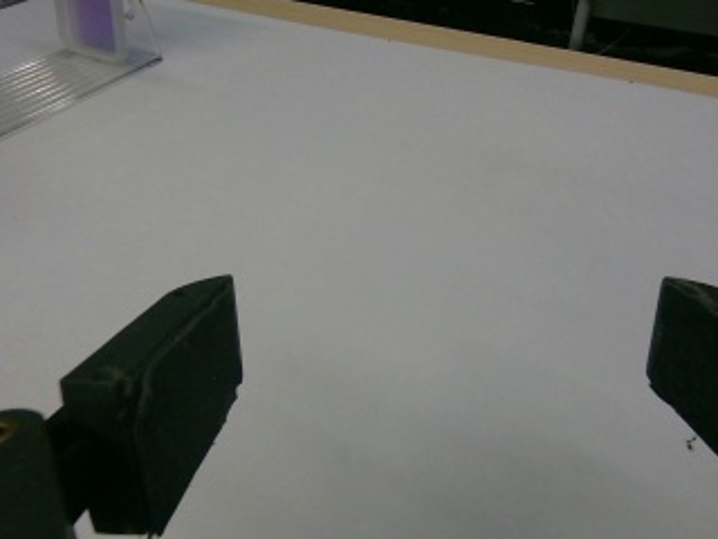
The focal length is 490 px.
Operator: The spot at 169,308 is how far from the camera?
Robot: Roughly 0.082 m from the viewpoint.
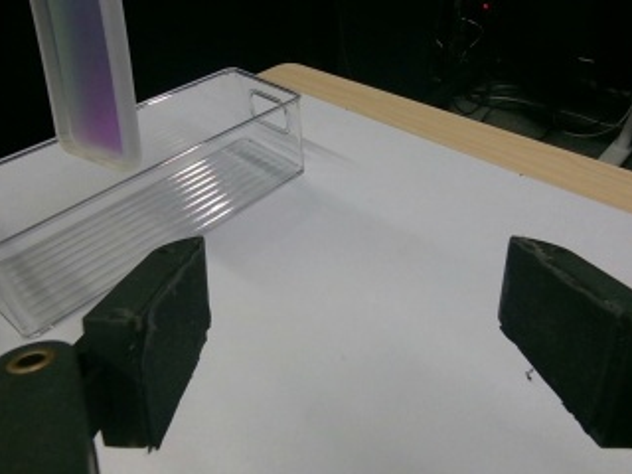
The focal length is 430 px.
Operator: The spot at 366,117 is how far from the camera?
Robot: Roughly 0.460 m from the viewpoint.
